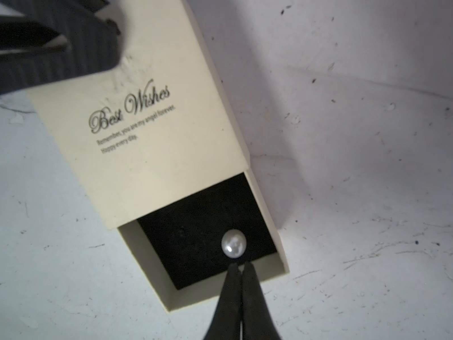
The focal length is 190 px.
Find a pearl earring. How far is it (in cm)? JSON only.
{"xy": [233, 244], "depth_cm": 11.0}
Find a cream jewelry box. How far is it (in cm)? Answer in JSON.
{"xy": [147, 118], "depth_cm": 8.5}
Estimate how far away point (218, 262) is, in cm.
12.3
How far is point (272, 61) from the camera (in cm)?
10.7
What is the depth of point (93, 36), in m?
0.071
